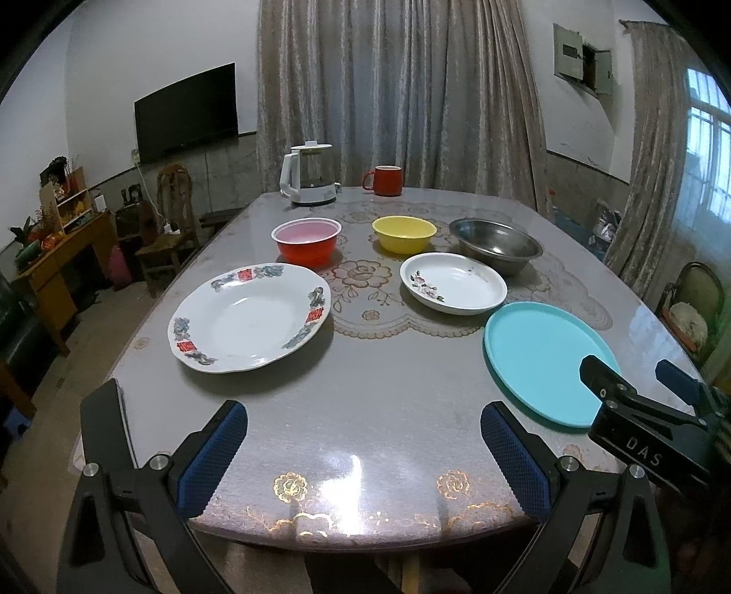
Query: How far back from the lens is the kettle at (310, 176)? [cm] Format: JSON
Result: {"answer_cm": 70.3}
